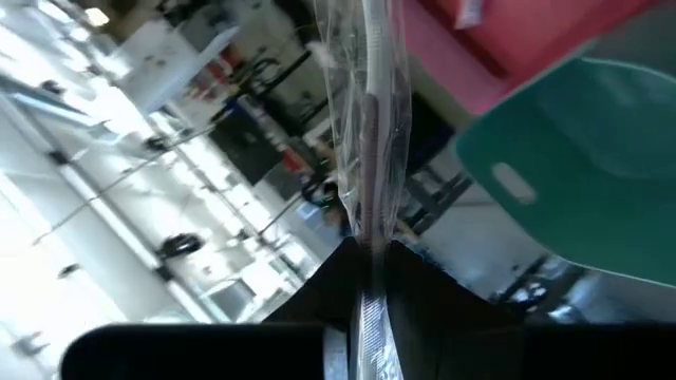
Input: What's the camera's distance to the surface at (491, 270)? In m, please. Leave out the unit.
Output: 4.34
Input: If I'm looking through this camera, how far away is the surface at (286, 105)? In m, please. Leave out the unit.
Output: 3.62
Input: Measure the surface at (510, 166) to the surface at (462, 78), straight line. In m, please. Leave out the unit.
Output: 0.12
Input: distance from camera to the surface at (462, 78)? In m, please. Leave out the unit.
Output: 0.41
